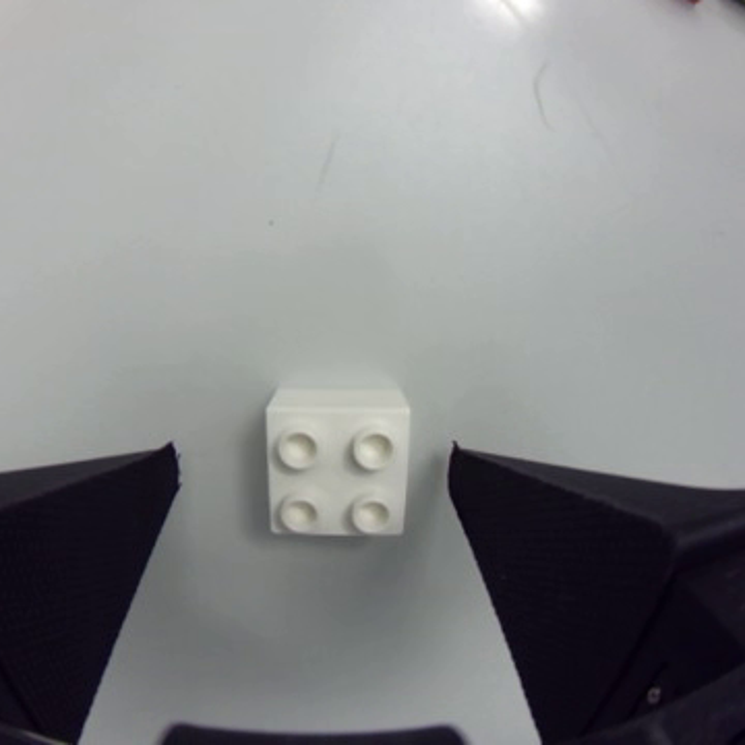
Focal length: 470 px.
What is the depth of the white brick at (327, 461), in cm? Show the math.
Real size ~ 3.2 cm
Edges: (267, 461), (408, 461)
Size in pixels = 408 - 267 = 141 px
Distance from the camera = focal length * real size / size in pixels = 470 * 3.2 / 141 = 10.7 cm
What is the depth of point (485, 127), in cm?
10.7
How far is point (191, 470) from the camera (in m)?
0.124
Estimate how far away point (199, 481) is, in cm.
12.4
